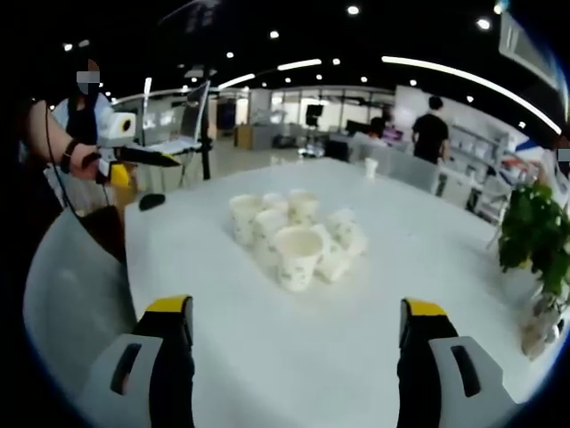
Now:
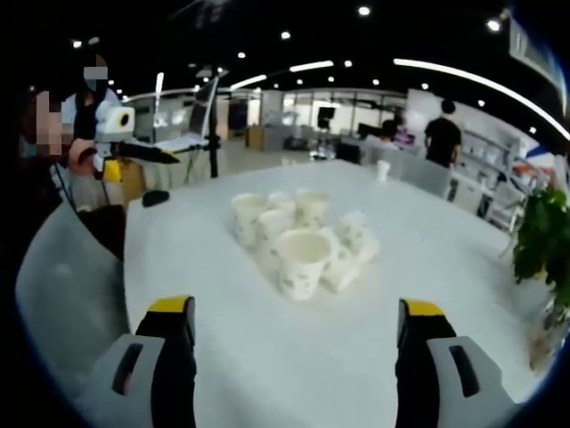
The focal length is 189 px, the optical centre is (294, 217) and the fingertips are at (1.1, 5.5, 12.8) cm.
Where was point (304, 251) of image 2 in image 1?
[300, 246]
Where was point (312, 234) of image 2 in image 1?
[305, 230]
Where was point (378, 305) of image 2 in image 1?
[370, 294]
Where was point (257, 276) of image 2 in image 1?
[256, 272]
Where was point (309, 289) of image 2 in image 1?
[305, 281]
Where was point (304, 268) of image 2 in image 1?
[299, 262]
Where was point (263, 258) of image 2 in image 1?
[260, 254]
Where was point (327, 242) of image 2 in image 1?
[319, 238]
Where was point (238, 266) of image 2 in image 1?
[236, 264]
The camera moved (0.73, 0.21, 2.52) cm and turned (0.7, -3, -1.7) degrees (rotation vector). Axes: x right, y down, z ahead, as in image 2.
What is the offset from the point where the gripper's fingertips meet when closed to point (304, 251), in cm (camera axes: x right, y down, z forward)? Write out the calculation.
Match in image 1: (300, 246)
Lens distortion: small
Without the rotation = (300, 246) rotated by (-0.7, 3, 1.7) degrees = (309, 249)
Disparity in x = 309 - 304 = 5 px, too small to triangulate
Depth by eye ~ 27.5 cm
Right of the camera ~ 1.5 cm
Down from the camera ~ 5.1 cm
Offset = (right, down, depth) - fingertips = (1.5, 5.1, 27.5) - (1.1, 5.5, 12.8) = (0.4, -0.4, 14.7) cm
Would the fingertips close on that exact spot? no
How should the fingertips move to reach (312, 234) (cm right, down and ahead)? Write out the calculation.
Match in image 1: (305, 230)
Lens distortion: small
Without the rotation = (305, 230) rotated by (-0.7, 3, 1.7) degrees = (315, 233)
Disparity in x = 315 - 312 = 3 px, too small to triangulate
Depth by eye ~ 28.0 cm
Right of the camera = (x - centre x) * depth / focal length = (312 - 294) * 28.0 / 189 = 2.7 cm
Down from the camera = (y - centre y) * depth / focal length = (234 - 217) * 28.0 / 189 = 2.5 cm
Offset = (right, down, depth) - fingertips = (2.7, 2.5, 28.0) - (1.1, 5.5, 12.8) = (1.6, -3.0, 15.2) cm
Would the fingertips close on that exact spot? no
